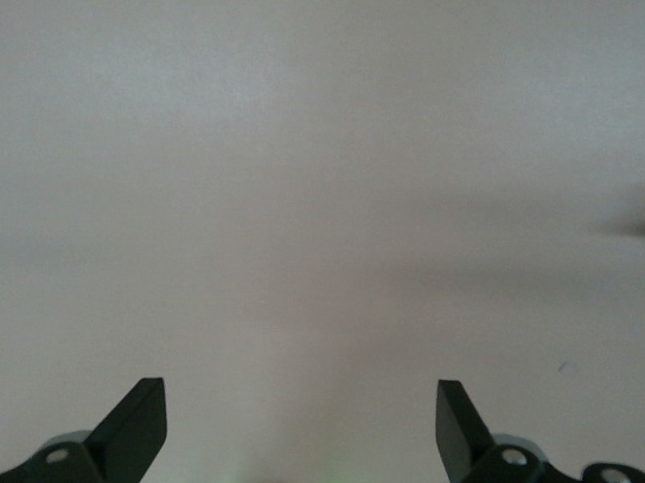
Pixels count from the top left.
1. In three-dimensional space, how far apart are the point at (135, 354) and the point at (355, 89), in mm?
464 mm
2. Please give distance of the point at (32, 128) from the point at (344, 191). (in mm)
402 mm
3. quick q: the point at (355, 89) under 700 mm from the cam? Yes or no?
yes
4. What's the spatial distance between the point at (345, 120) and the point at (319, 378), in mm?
349 mm
